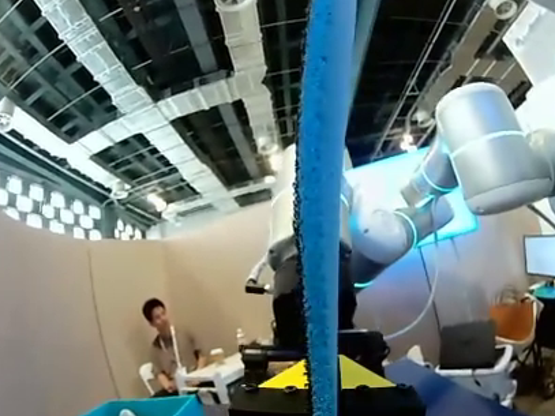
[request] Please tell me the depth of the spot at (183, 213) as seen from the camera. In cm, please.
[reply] 794.0 cm.
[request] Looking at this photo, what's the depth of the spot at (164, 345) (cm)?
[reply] 211.2 cm.
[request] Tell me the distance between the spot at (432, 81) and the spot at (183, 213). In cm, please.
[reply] 719.4 cm.
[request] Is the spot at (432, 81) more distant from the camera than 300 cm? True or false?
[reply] True.
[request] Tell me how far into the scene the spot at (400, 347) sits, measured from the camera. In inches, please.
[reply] 71.1 in.
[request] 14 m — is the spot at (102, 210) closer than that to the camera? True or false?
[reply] True.
